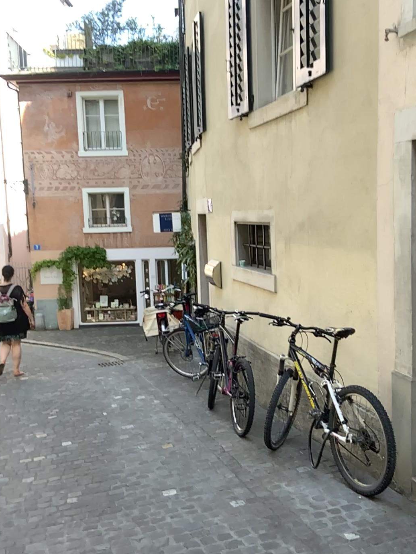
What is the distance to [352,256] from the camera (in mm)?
4340

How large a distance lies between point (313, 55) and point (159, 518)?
11.0 ft

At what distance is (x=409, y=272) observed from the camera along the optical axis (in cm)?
365

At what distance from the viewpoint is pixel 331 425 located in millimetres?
4242

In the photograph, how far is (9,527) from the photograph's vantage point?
3.83 metres

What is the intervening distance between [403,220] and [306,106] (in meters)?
1.70

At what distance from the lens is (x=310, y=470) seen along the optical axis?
14.5ft

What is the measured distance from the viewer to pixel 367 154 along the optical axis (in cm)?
407

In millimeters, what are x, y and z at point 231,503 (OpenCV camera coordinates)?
(147, 1395, 3919)

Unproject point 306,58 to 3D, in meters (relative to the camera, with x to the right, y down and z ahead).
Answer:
(0.74, -1.64, 4.82)

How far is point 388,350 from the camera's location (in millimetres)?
3876

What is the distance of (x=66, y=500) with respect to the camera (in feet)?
13.7

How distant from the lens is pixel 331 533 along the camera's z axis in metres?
3.39

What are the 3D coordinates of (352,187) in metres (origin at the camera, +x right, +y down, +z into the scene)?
(0.97, -0.60, 4.28)
